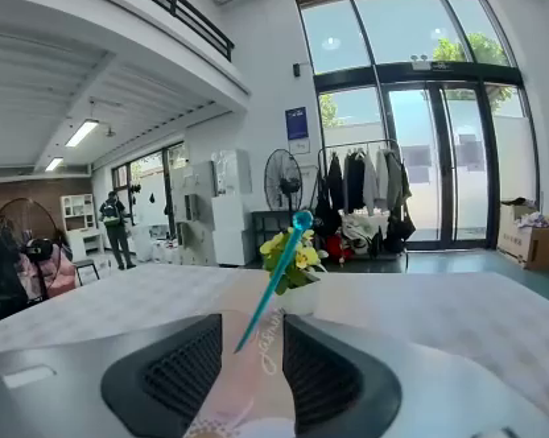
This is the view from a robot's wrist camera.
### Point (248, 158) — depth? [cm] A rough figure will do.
293 cm

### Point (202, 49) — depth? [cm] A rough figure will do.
167 cm

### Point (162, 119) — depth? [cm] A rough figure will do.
307 cm

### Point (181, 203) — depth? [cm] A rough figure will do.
294 cm

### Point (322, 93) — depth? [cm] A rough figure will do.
264 cm

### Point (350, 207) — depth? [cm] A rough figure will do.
232 cm

